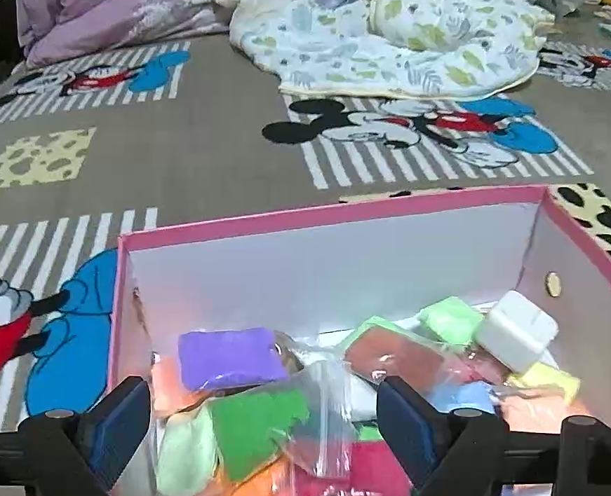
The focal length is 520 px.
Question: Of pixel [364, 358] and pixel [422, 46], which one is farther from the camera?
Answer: It's pixel [422, 46].

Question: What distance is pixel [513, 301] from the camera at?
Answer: Around 32.1 cm.

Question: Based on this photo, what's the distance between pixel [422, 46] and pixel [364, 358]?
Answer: About 67.2 cm, straight-line.

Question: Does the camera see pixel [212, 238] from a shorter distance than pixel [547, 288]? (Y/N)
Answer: Y

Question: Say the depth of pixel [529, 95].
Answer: 75.2 cm, roughly.

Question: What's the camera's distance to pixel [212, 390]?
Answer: Its depth is about 27.2 cm.

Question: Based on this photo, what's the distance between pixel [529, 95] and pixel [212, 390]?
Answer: I get 70.4 cm.

